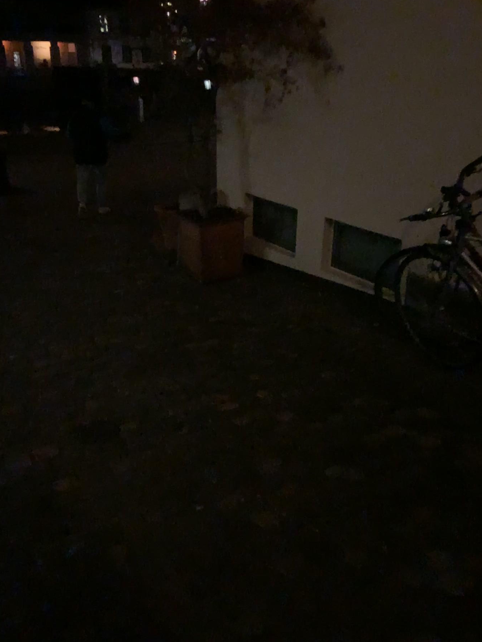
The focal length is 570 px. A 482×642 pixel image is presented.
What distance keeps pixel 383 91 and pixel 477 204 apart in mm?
1129

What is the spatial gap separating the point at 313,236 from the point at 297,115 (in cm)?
95

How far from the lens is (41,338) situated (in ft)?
12.2

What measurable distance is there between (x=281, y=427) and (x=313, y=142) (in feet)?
8.27

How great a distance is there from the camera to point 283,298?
4474 mm

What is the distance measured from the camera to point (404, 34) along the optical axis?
11.1 ft

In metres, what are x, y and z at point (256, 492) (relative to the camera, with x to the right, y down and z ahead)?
(0.06, 0.65, 2.18)

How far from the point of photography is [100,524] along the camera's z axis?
2016 mm

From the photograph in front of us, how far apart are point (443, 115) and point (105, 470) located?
8.77ft

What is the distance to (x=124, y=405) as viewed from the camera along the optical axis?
2842mm

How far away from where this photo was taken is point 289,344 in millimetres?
3600

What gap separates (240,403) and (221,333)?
0.98 metres

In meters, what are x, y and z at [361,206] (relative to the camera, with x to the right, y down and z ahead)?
(0.86, -0.82, 4.06)

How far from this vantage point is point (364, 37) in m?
3.65

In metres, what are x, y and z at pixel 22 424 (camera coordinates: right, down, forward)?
(-1.02, 0.48, 2.68)

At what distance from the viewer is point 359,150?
3.93 meters

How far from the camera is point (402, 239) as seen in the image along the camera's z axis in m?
3.80

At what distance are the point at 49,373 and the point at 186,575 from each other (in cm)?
176
